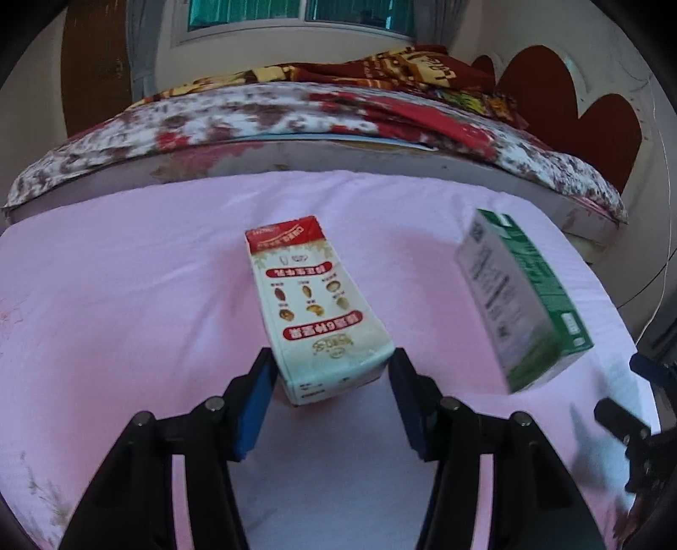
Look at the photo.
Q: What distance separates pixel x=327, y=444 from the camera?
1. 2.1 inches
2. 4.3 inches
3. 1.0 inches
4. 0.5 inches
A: 2
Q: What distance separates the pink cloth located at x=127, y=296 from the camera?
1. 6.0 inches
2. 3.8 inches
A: 1
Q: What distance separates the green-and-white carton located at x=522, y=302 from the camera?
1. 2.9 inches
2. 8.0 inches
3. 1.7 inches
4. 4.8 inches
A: 4
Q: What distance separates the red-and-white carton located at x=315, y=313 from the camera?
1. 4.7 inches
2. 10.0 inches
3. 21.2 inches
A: 1
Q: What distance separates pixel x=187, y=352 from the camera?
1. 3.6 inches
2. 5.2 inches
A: 2
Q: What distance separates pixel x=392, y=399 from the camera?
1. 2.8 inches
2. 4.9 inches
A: 2
